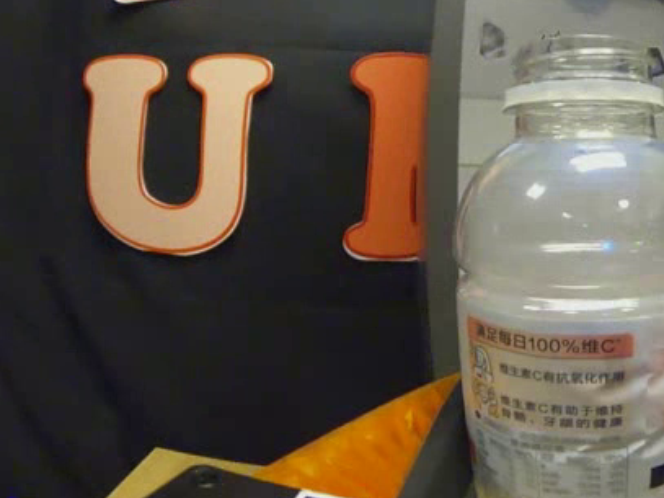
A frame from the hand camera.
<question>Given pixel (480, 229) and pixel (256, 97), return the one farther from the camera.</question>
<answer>Checking pixel (480, 229) against pixel (256, 97), the farther from the camera turns out to be pixel (256, 97).</answer>
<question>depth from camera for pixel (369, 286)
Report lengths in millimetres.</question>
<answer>Pixel (369, 286) appears at a camera distance of 776 mm.</answer>
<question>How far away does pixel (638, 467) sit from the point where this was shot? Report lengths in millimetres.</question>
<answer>Measured from the camera, pixel (638, 467) is 94 mm away.</answer>
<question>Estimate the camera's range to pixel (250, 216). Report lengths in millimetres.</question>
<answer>The depth of pixel (250, 216) is 781 mm.</answer>
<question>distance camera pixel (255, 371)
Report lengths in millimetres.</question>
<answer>The camera sees pixel (255, 371) at a depth of 829 mm.</answer>
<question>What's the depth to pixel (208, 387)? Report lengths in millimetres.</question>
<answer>The camera sees pixel (208, 387) at a depth of 850 mm.</answer>
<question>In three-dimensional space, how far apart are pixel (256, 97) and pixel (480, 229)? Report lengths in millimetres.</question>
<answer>Between pixel (256, 97) and pixel (480, 229), the distance is 698 mm.</answer>
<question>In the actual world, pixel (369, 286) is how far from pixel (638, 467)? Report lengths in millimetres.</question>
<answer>Pixel (369, 286) and pixel (638, 467) are 682 mm apart.</answer>
